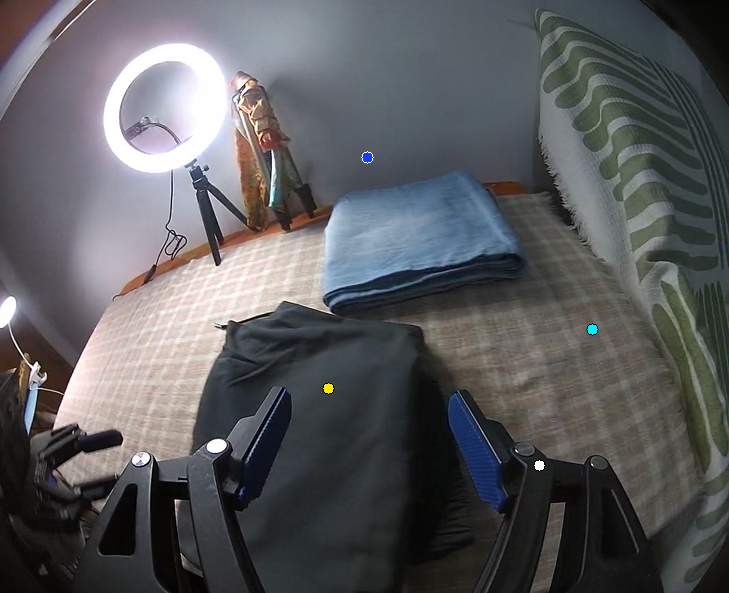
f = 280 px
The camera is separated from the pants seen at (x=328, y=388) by 0.241 m.
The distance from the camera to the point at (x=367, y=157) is 0.513 m.
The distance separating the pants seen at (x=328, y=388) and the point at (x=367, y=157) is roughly 0.474 m.
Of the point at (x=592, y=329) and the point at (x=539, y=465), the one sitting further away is the point at (x=592, y=329).
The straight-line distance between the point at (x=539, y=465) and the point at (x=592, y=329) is 0.279 m.
